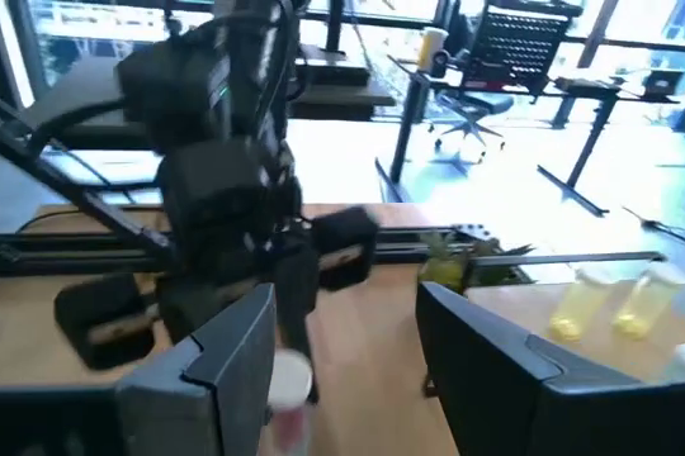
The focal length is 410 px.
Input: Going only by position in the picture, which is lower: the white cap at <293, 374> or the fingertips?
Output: the white cap at <293, 374>
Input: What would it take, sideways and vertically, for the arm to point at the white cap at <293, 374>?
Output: 0.020 m left, 0.076 m down
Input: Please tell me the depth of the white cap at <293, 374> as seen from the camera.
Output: 0.192 m
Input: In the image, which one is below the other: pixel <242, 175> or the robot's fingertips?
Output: the robot's fingertips
